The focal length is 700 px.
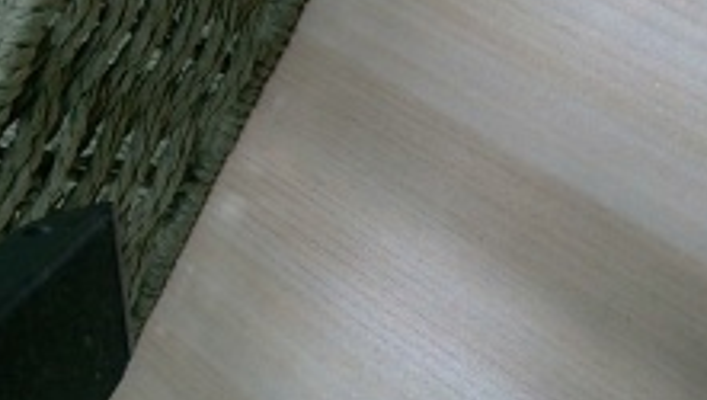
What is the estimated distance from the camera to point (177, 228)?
0.170m

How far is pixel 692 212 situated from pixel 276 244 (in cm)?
9.1

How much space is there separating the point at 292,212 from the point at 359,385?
0.138 feet

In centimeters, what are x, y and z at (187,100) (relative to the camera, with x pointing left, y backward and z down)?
(3.5, -14.7, -2.1)

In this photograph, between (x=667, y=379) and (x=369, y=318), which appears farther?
(x=369, y=318)

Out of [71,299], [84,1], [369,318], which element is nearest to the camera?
[71,299]

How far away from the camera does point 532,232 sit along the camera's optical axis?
0.460 feet

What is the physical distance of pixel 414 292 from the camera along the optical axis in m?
0.151

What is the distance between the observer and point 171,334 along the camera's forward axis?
179mm

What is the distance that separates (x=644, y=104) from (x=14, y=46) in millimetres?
109

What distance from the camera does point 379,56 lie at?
155 millimetres

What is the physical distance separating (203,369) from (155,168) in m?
0.054

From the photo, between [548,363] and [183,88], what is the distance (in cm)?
9.2

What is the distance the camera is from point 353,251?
0.516 feet

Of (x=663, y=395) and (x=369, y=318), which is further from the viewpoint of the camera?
(x=369, y=318)

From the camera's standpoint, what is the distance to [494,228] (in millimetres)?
143

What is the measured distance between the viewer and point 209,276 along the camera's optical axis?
0.174m

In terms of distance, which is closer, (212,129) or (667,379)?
(667,379)

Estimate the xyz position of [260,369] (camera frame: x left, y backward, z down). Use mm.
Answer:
(22, -167, 40)

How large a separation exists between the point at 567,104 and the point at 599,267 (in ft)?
0.108

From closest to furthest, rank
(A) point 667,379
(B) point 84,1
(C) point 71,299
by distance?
1. (C) point 71,299
2. (B) point 84,1
3. (A) point 667,379

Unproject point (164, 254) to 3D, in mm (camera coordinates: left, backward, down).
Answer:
(45, -171, 13)

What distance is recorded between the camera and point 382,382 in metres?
0.154
